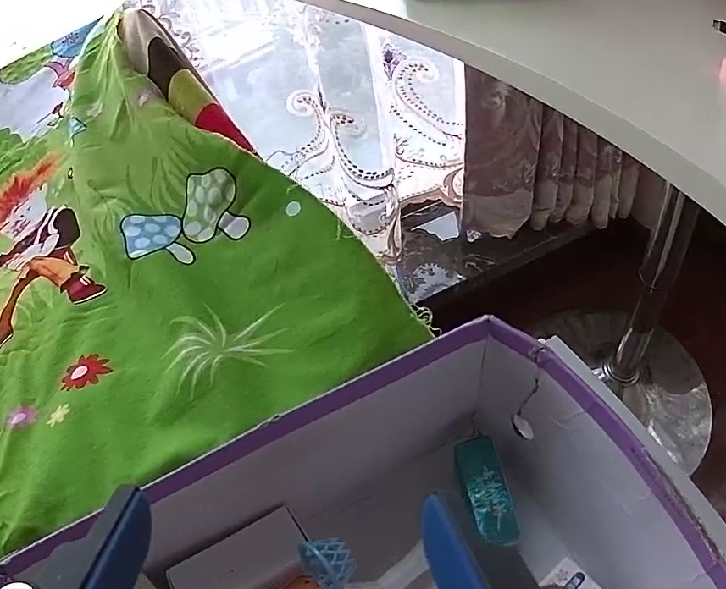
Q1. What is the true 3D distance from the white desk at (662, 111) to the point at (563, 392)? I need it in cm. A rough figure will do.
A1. 16 cm.

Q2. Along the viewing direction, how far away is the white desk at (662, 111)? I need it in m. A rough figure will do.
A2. 0.24 m.

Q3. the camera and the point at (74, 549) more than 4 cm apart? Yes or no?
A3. Yes.

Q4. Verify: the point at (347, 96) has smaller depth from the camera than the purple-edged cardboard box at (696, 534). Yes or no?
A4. No.

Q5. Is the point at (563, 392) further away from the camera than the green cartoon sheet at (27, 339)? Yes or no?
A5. No.

